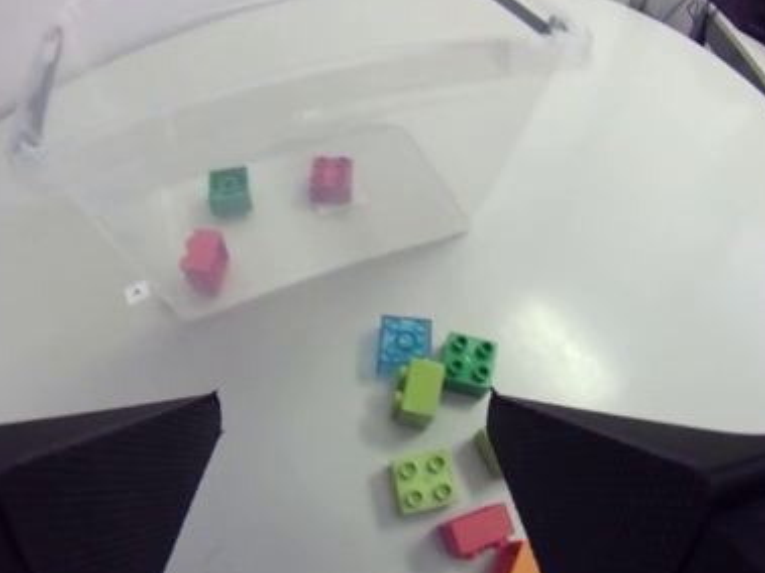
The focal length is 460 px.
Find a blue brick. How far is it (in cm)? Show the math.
Location: (404, 331)
Edges: (378, 345), (430, 345)
Size in the image = 430 - 378 = 52 px
Physical size ≈ 3.2 cm
Depth = focal length · physical size / size in the image = 460 · 3.2 / 52 = 28.3 cm
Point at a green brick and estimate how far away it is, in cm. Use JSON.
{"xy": [422, 471], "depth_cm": 23.3}
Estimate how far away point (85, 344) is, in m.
0.287
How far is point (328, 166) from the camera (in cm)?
21.5
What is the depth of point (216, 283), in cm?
27.3
